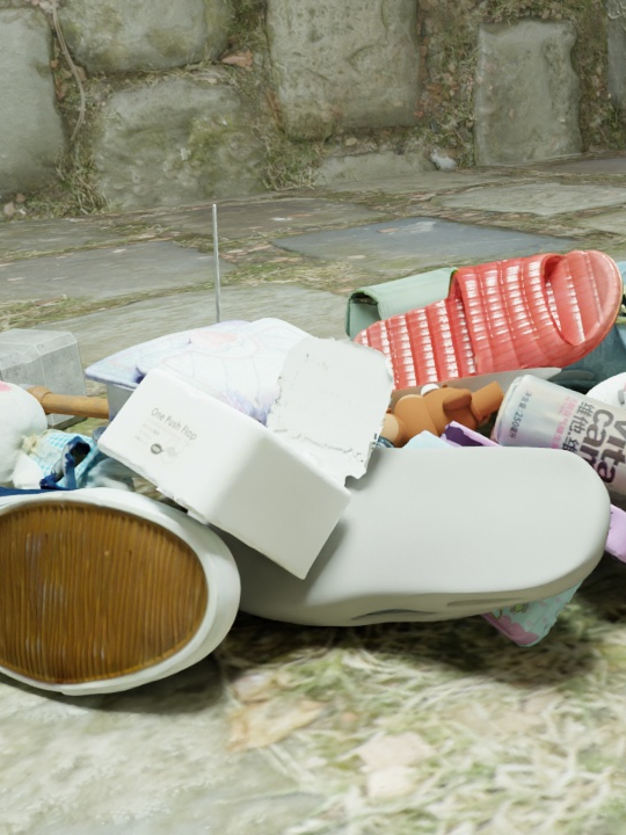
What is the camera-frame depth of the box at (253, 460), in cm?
56.8
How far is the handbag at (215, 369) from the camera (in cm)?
72.9
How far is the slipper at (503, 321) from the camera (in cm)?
89.0
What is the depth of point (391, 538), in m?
0.558
